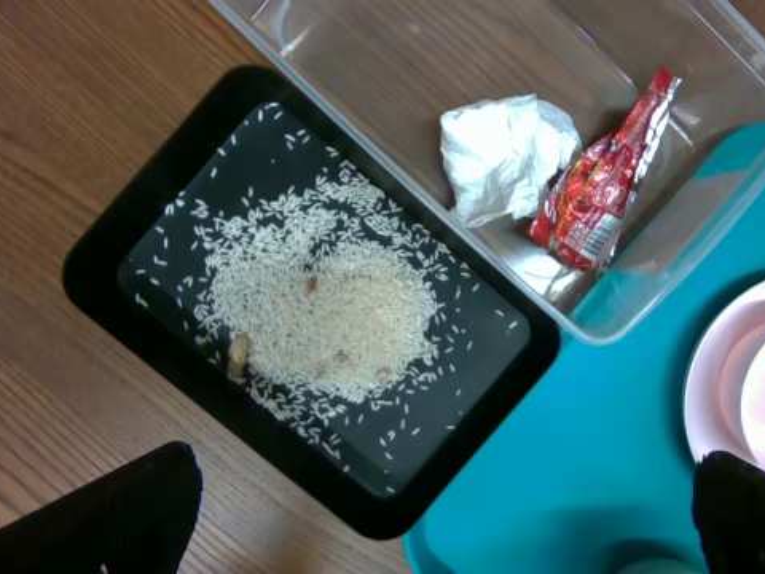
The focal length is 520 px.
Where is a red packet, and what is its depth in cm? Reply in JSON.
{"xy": [608, 177], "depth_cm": 31.6}
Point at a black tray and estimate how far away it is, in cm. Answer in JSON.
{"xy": [115, 239], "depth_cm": 33.2}
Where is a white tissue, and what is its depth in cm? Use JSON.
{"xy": [496, 152], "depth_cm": 31.2}
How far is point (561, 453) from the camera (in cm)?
37.2
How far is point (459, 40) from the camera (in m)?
0.356
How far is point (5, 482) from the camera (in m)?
0.354
